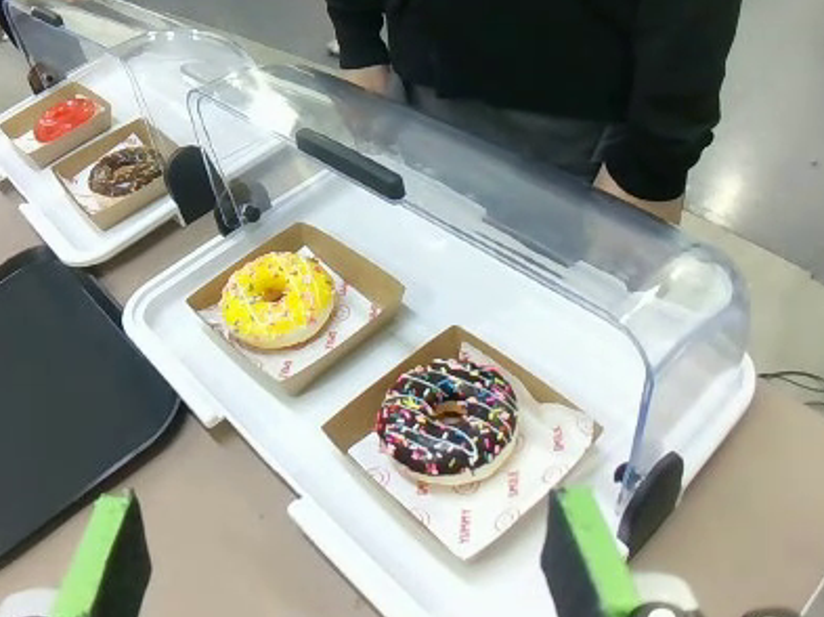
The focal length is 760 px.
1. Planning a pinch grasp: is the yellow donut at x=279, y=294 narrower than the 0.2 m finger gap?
yes
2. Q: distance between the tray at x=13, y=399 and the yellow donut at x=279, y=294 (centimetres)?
26 cm
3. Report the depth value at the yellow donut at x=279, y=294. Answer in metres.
0.62 m
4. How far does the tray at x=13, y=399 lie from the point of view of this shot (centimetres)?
64 cm
